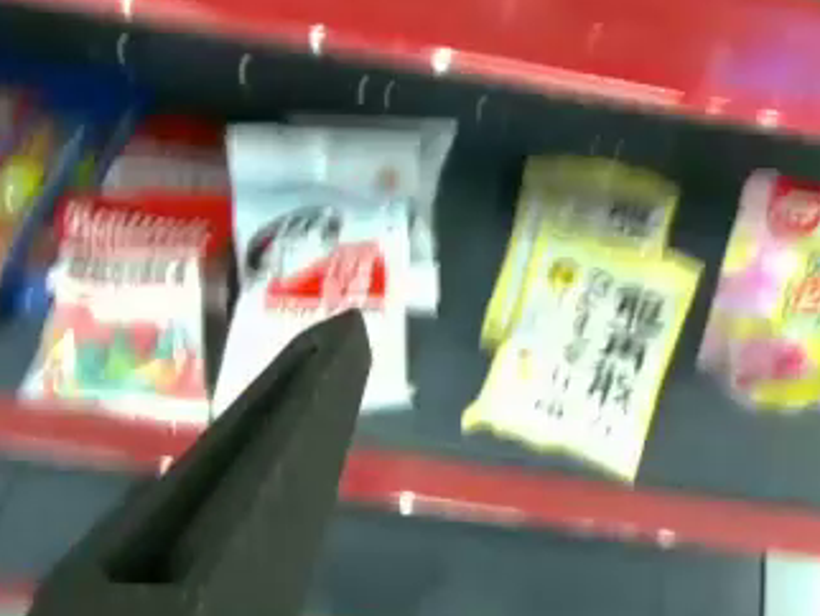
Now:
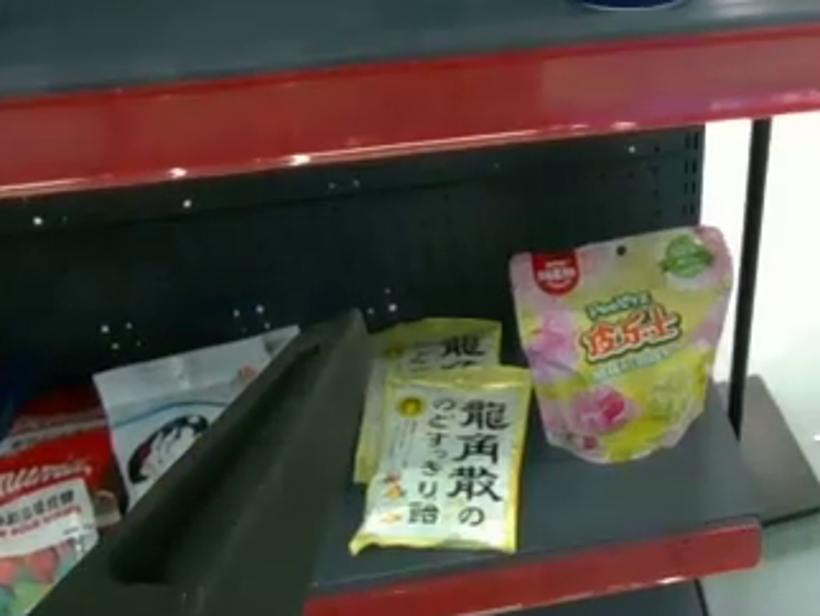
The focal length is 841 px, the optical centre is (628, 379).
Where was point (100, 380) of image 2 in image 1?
[233, 131]
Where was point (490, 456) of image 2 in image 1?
[634, 359]
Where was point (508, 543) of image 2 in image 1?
[628, 470]
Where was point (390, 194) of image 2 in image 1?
hidden
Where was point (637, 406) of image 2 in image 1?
[816, 366]
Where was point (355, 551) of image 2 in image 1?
[465, 429]
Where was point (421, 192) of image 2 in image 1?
hidden
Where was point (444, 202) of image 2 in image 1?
hidden
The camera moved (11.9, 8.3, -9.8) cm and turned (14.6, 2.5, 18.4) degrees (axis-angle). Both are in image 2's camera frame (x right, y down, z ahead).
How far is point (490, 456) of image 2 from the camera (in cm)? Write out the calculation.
In image 1: (634, 359)
Lens distortion: small
With the camera's turn undone = (634, 359) rotated by (-14.6, -2.5, -18.4) degrees = (626, 578)
Shift in x = 626 − 490 = 136 px
Pixels from centre = 626 − 628 = -2 px
Depth = (focal length × move right − pixels from centre × move ahead) ÷ shift = (841 × 11.9 − (-2) × (-9.8)) ÷ 136 = (10007.9 − 19.6) ÷ 136 = 9988.3 ÷ 136 = 73.4 cm
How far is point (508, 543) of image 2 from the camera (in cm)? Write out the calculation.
In image 1: (628, 470)
Lens distortion: small
With the camera's turn undone = (628, 470) rotated by (-14.6, -2.5, -18.4) degrees = (657, 695)
Shift in y = 695 − 543 = 152 px
Pixels from centre = 695 − 379 = 316 px
Depth = (focal length × move down − pixels from centre × move ahead) ÷ shift = (841 × 8.3 − 316 × (-9.8)) ÷ 152 = (6980.3 − (-3096.8)) ÷ 152 = 10077.1 ÷ 152 = 66.3 cm
